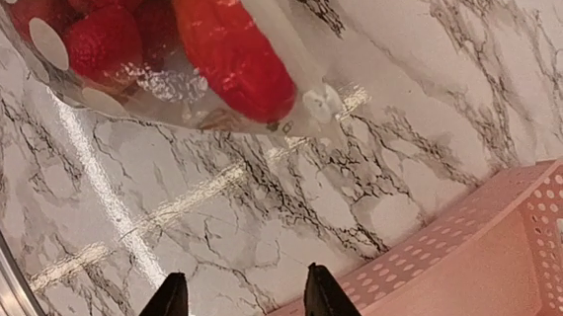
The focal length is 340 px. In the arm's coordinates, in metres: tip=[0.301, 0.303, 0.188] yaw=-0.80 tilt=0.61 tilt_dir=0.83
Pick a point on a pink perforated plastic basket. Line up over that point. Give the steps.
Pink perforated plastic basket: pixel (471, 285)
Spot straight below the gripper: (249, 213)
Error right in the image ~ 0.213 m
Error up in the image ~ -0.089 m
Image right, in the arm's axes = (cos(yaw), sin(yaw)) = (cos(-0.80), sin(-0.80)) = (0.697, -0.717)
Image up, in the arm's axes = (-sin(yaw), cos(yaw)) = (0.717, 0.697)
Move = error right * image right + error up * image up = 0.213 * (0.697, -0.717) + (-0.089) * (0.717, 0.697) = (0.085, -0.215) m
Goal = tip + move = (0.301, 0.303) + (0.085, -0.215) = (0.386, 0.088) m
Length of the move = sqrt(0.085**2 + (-0.215)**2) = 0.231 m
Lined up already (within 0.02 m)? 0.231 >= 0.02, so no
